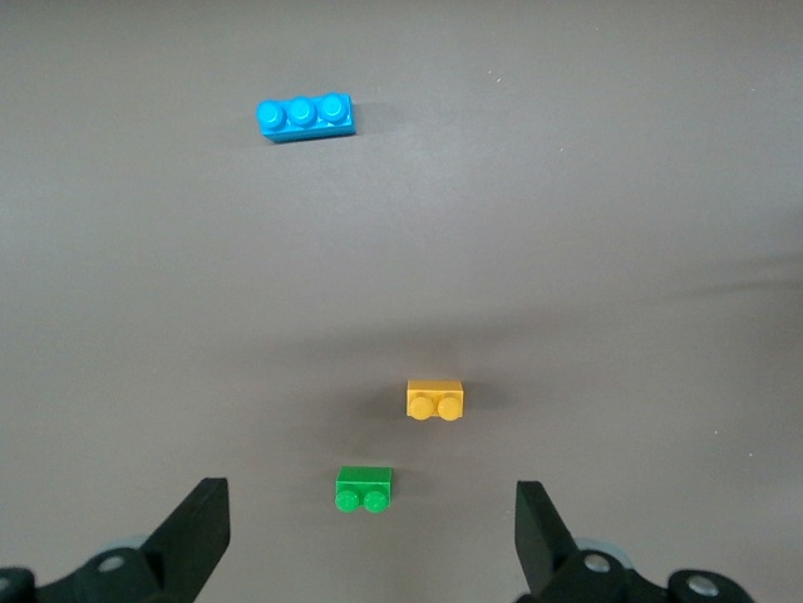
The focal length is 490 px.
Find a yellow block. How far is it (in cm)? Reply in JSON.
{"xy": [436, 400], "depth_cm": 54.3}
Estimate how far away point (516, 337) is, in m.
0.564
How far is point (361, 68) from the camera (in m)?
0.515
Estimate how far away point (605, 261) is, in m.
0.547
